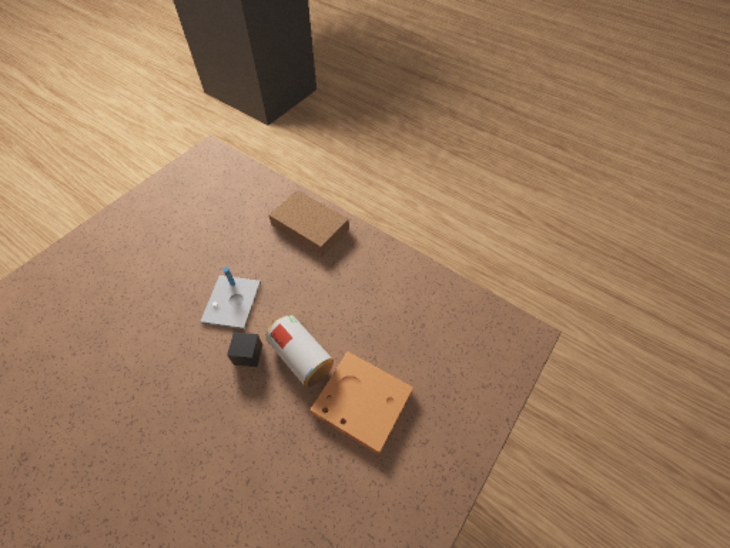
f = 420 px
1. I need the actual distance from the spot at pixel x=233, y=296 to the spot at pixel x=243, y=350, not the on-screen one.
15cm.
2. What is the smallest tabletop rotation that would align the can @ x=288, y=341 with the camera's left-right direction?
48°.
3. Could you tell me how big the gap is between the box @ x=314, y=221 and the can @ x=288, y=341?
17cm.
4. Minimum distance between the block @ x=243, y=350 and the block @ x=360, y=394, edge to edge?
13cm.
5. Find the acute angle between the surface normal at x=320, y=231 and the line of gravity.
0°.
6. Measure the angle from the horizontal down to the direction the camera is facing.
56°.
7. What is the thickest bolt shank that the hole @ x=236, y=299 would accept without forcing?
3cm.
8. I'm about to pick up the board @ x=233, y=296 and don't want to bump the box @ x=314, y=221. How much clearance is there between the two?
13cm.
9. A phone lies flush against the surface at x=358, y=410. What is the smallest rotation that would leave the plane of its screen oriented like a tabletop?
0°.
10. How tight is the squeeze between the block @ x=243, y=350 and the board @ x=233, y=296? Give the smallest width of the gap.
3cm.
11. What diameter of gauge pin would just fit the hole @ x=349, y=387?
4cm.
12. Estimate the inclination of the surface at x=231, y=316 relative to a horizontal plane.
0°.
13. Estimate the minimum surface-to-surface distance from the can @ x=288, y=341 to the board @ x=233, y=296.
6cm.
